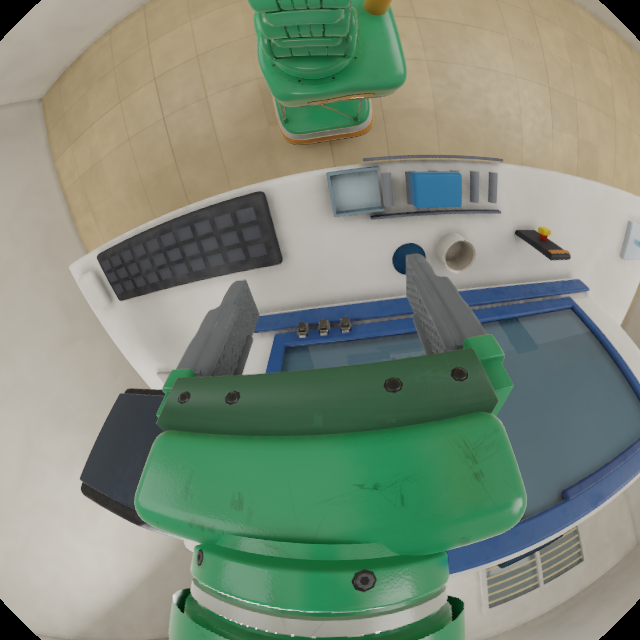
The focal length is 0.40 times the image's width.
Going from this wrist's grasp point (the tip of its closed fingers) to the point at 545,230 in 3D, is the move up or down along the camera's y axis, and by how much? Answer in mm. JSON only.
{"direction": "up", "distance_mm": 245}

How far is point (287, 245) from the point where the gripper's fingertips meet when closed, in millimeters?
624

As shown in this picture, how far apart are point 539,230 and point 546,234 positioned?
2.7cm

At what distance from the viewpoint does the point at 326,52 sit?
0.859ft

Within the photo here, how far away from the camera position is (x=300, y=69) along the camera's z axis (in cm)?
30.2

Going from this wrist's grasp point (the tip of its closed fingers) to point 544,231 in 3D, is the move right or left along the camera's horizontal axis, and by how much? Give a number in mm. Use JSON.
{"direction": "right", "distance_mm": 662}

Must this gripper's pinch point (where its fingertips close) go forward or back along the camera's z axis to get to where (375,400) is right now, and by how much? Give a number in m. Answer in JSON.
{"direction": "back", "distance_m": 0.094}

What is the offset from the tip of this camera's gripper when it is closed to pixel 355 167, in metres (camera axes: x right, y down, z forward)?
(0.089, -0.380, 0.434)

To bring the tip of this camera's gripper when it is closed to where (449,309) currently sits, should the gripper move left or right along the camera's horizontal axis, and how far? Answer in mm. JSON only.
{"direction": "right", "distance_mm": 46}

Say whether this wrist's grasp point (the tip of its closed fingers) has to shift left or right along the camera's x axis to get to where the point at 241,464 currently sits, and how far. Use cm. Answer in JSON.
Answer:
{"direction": "left", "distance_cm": 2.2}

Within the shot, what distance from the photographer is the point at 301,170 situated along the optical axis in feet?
3.99

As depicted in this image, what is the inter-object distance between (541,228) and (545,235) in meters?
0.02

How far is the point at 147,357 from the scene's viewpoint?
109.4cm

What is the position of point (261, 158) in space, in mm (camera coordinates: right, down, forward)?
(-317, -875, 1172)

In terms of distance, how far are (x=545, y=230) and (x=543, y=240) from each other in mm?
36

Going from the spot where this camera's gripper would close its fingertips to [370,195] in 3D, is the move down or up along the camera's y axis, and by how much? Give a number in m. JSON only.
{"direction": "up", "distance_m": 0.315}

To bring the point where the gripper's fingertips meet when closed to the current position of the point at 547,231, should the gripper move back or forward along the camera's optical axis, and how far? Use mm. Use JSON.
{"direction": "forward", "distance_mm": 364}

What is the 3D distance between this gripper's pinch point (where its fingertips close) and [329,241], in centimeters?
60.8

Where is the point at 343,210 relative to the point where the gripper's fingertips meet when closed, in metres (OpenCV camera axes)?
(0.060, -0.280, 0.505)

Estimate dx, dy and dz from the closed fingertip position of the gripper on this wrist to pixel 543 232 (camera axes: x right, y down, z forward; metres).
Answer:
(0.661, -0.240, 0.372)
